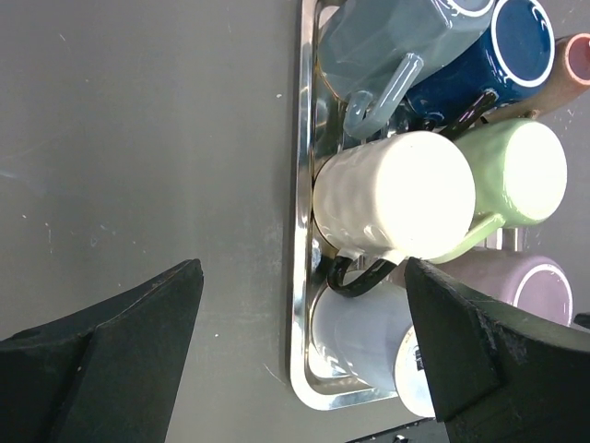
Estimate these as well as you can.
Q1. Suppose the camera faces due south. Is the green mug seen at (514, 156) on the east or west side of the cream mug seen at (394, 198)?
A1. West.

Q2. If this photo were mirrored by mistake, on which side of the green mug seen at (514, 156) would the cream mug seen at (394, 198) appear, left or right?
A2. Right.

